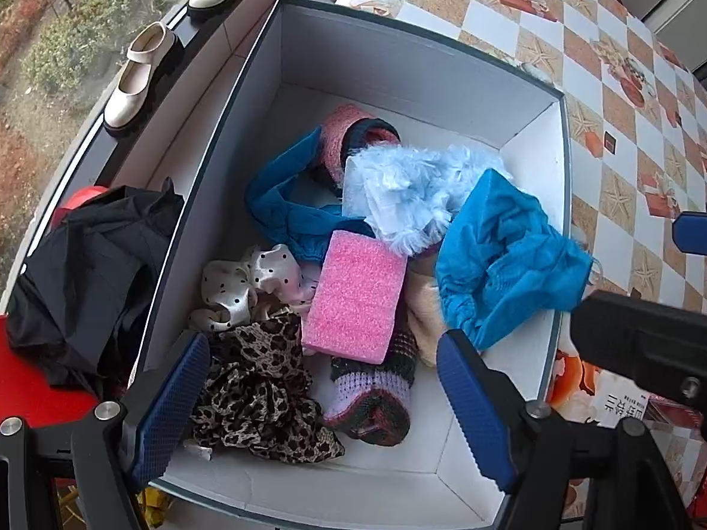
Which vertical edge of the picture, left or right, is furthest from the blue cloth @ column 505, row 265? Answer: left
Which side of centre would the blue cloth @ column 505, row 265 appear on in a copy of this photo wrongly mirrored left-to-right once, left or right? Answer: left
